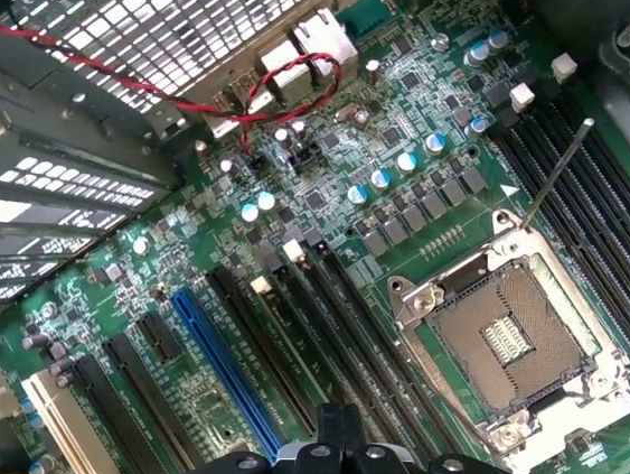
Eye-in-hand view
How far into the scene is the motherboard seen at (315, 189), counting from the camera?
(A) 21.0 centimetres (B) 30.5 centimetres
A
The motherboard seen at (315, 189) to the point at (207, 84), how far?
(A) 11.7 centimetres (B) 6.6 centimetres (C) 20.6 centimetres
B
Guess how far the point at (320, 349) is from the lens.
(A) 34.8 centimetres (B) 20.6 centimetres (C) 12.2 centimetres
B
